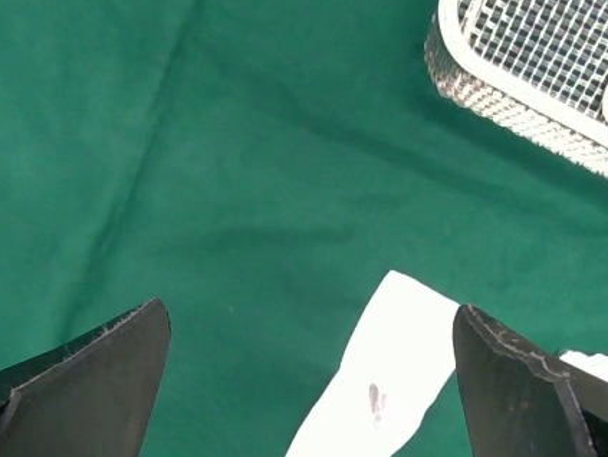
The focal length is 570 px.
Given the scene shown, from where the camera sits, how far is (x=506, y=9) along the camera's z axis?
0.259 metres

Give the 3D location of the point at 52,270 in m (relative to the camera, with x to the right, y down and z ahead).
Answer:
(-0.122, 0.021, 0.279)

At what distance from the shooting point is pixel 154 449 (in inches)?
10.98

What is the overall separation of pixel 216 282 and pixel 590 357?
185mm

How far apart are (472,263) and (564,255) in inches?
1.75

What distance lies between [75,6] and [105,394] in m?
0.227

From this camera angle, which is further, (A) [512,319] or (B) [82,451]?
(A) [512,319]

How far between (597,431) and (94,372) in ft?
0.274

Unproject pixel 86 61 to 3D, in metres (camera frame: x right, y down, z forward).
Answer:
(-0.103, -0.079, 0.275)

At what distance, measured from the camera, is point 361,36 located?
26.7 cm

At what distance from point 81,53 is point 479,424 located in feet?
0.810

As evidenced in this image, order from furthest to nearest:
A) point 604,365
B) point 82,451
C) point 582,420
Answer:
1. point 604,365
2. point 82,451
3. point 582,420

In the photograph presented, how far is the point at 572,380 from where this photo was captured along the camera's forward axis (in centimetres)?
8.9

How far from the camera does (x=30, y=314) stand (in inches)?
11.04

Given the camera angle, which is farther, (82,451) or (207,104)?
(207,104)

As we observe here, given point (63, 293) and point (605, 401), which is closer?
point (605, 401)

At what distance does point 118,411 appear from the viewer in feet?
0.377

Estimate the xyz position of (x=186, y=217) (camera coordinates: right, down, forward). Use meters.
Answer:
(-0.056, -0.005, 0.275)

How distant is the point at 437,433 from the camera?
270 mm

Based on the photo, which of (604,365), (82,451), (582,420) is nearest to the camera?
(582,420)

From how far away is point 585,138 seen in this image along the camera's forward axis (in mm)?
205

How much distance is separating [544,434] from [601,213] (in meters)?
0.211

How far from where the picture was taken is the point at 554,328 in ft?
0.868
